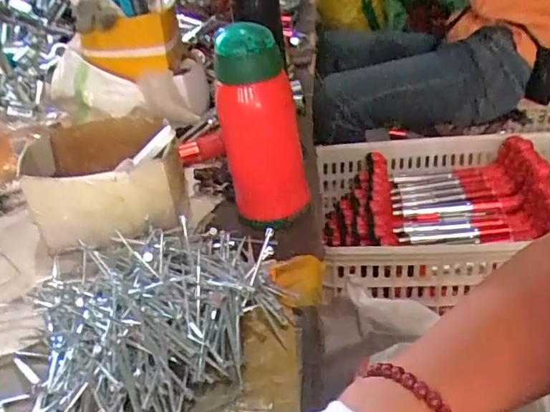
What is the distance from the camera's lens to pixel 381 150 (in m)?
1.326

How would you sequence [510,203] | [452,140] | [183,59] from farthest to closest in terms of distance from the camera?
[452,140] → [510,203] → [183,59]

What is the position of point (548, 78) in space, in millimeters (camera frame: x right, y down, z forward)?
(805, -376, 1568)

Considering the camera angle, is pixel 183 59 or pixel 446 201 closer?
pixel 183 59

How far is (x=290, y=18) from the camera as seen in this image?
1.327 metres

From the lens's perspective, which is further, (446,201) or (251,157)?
(446,201)

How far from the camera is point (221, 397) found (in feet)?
1.304

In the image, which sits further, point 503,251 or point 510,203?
point 510,203

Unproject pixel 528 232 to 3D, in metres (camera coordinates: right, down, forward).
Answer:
(0.529, 0.055, 1.115)

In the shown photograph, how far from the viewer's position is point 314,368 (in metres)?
0.425

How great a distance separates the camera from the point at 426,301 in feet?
3.277

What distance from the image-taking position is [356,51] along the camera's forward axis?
246.4 cm

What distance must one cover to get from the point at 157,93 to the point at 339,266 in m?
0.435

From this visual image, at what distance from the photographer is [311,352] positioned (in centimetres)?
43.4

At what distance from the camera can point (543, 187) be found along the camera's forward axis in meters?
1.060

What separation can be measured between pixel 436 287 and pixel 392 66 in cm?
60.2

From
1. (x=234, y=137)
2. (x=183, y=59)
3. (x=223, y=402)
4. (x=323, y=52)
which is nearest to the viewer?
(x=223, y=402)

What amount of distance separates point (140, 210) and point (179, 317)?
17.3 cm

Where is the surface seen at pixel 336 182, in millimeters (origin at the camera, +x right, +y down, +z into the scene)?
(161, -63, 1403)

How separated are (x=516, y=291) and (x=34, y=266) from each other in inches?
18.63

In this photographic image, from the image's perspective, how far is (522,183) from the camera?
1182mm

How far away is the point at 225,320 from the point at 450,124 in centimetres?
131.3

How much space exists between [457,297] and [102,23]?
76.3 centimetres
